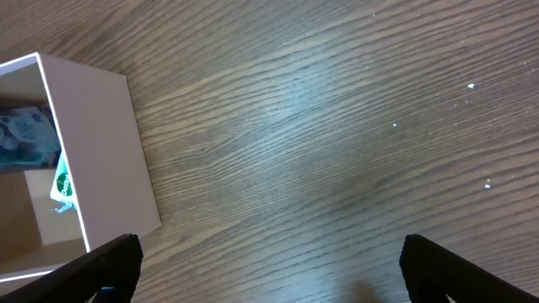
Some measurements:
how far do I still have to push forward to be even with the box seen at column 47, row 236 -> 20.8 cm
How much left-right adjustment before the fingers are lined up with the box seen at column 47, row 236? -> 29.6 cm left
